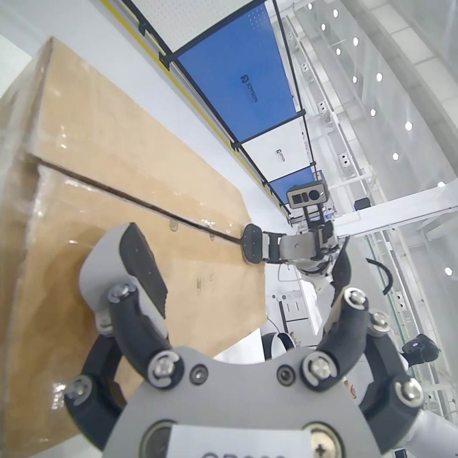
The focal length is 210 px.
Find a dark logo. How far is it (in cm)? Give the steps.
Location: (244, 78)
Endpoints: (243, 75), (254, 102)
Size in pixels = √((254 - 243)² + (102 - 75)²) = 29 px
Actual size ≈ 34.6 cm
Distance from the camera = focal length · actual size / size in pixels = 210 · 34.6 / 29 = 250.6 cm
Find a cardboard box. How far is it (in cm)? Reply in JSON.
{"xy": [30, 271], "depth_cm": 8.7}
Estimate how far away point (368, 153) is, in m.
5.712
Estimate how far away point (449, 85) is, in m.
3.671
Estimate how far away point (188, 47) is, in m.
1.916
